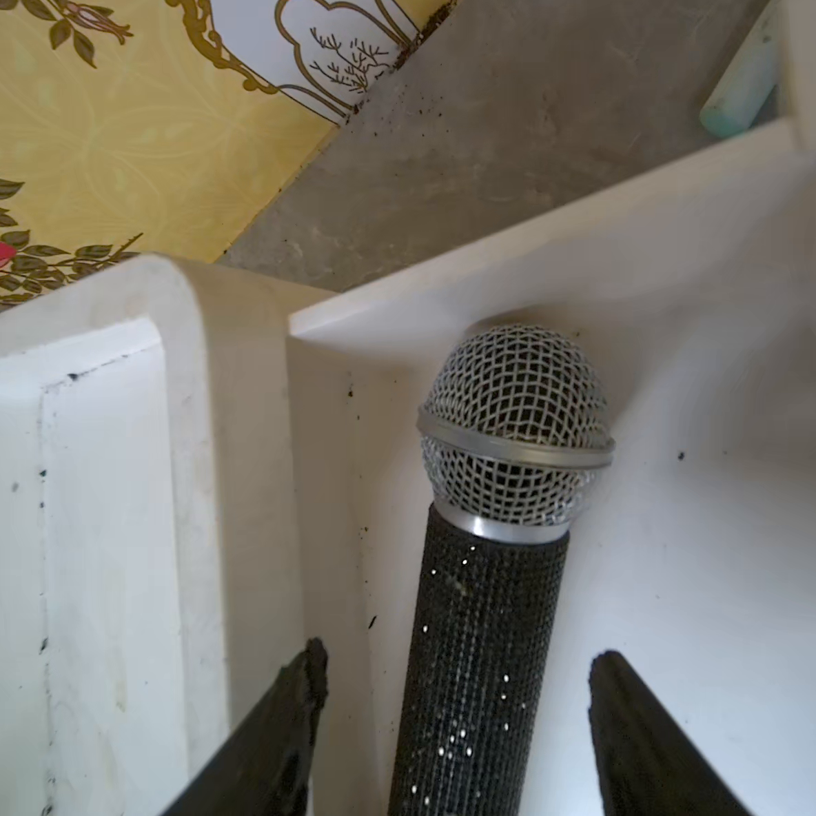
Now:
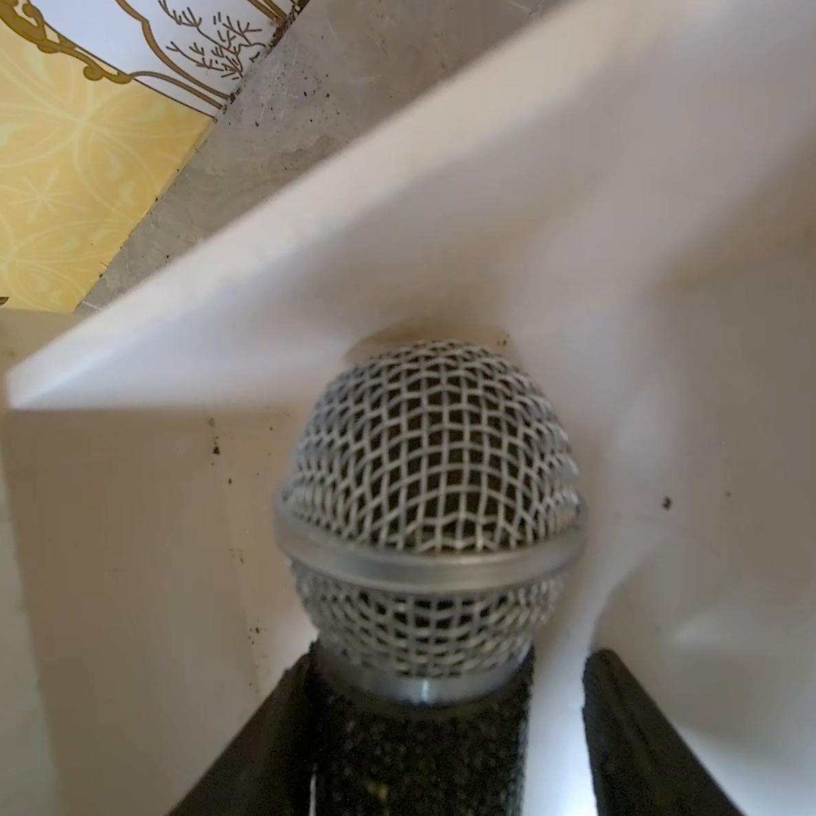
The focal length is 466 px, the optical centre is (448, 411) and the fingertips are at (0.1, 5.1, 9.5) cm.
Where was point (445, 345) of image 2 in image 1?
[533, 327]
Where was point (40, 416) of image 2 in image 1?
[300, 342]
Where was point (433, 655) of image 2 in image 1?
[504, 503]
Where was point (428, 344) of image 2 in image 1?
[522, 325]
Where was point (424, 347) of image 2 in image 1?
[520, 327]
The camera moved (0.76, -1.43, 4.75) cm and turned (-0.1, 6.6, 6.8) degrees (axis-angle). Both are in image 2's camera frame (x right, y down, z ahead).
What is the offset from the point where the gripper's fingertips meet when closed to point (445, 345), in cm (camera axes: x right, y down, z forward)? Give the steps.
Match in image 1: (533, 327)
Lens distortion: small, but non-square pixels can throw off triangulation
Depth: about 7.6 cm
Right of the camera = (x - centre x) * depth / focal length = (445 - 448) * 7.6 / 466 = 0.0 cm
Down from the camera = (y - centre y) * depth / focal length = (345 - 411) * 7.6 / 466 = -1.1 cm
From the fingertips = (right, down, depth) - fingertips = (0.0, -1.1, 7.6) - (0.1, 5.1, 9.5) = (-0.1, -6.2, -1.9) cm
Is that point where the fingertips would close? no
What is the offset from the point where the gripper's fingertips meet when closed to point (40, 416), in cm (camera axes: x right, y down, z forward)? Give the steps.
Match in image 1: (300, 342)
Lens distortion: small
Without the rotation = (300, 342) rotated by (0.1, -6.6, -6.8) degrees = (231, 360)
Parallax in x = 231 - 40 = 191 px
Pixels from centre = 231 - 448 = -217 px
Depth = (focal length * move right - pixels from centre * move ahead) / parallax = (466 * 0.76 - (-217) * 4.75) / 191 = (354.16 - (-1030.75)) / 191 = 1384.91 / 191 = 7.3 cm
Right of the camera = (x - centre x) * depth / focal length = (40 - 448) * 7.3 / 466 = -6.4 cm
Down from the camera = (y - centre y) * depth / focal length = (416 - 411) * 7.3 / 466 = 0.1 cm
From the fingertips = (right, down, depth) - fingertips = (-6.4, 0.1, 7.3) - (0.1, 5.1, 9.5) = (-6.5, -5.0, -2.2) cm
Is that point where the fingertips would close? no
